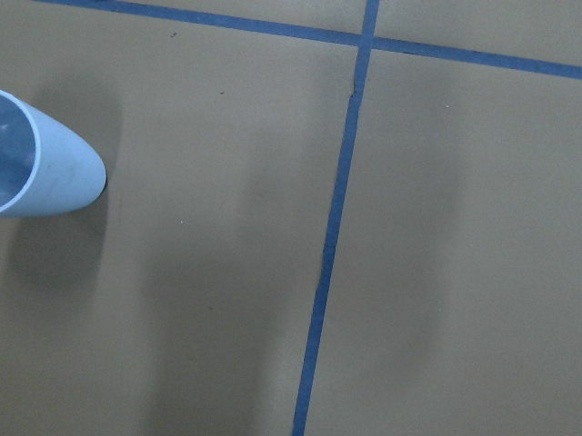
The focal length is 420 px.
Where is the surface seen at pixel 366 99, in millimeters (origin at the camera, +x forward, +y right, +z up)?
(342, 60, 95)

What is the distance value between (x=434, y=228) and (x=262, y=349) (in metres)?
0.168

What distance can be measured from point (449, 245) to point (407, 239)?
0.033 m

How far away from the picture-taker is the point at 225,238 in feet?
1.125

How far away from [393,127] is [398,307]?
144 mm

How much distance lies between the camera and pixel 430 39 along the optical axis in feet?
1.118

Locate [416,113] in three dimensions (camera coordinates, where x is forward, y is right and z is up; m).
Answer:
(0.339, 0.100, 0.083)

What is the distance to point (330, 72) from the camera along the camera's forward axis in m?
0.344

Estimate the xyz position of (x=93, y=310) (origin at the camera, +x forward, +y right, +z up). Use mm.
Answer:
(346, -164, -77)

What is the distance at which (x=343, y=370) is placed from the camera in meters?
0.334

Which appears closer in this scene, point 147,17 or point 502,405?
point 502,405

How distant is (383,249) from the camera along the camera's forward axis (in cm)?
33.6

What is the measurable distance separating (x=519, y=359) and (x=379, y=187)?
17.3cm

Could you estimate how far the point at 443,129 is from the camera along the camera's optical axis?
0.338m

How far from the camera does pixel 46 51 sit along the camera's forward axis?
1.169 ft

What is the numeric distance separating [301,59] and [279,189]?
108 millimetres

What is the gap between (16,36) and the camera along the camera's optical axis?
1.176ft

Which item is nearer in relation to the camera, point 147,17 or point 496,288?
point 496,288

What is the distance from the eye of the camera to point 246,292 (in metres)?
0.340

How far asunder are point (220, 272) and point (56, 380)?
16.2 centimetres
